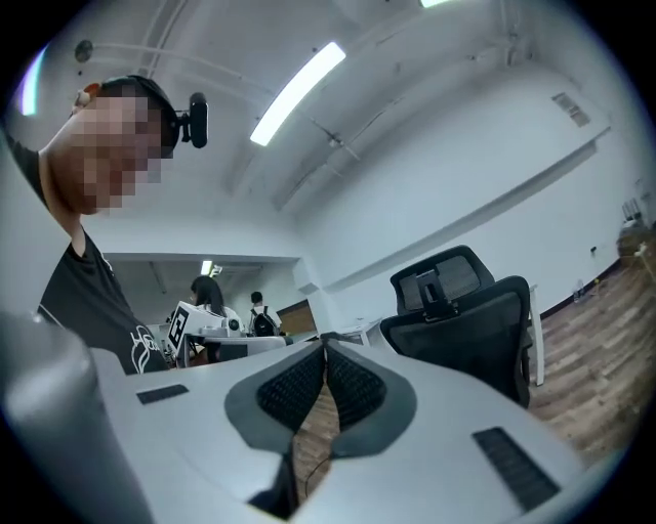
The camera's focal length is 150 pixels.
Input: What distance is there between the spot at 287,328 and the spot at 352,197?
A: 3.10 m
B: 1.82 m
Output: A
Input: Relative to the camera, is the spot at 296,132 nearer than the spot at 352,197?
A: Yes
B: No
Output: A
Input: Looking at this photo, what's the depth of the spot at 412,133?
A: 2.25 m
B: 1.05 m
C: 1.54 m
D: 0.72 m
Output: C
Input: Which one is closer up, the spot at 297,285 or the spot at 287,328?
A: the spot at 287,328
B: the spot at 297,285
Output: B
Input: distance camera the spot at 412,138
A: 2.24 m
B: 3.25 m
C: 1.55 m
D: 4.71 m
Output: C
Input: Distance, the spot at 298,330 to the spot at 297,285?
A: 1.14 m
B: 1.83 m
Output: A
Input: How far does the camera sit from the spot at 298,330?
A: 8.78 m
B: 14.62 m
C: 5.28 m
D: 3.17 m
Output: D
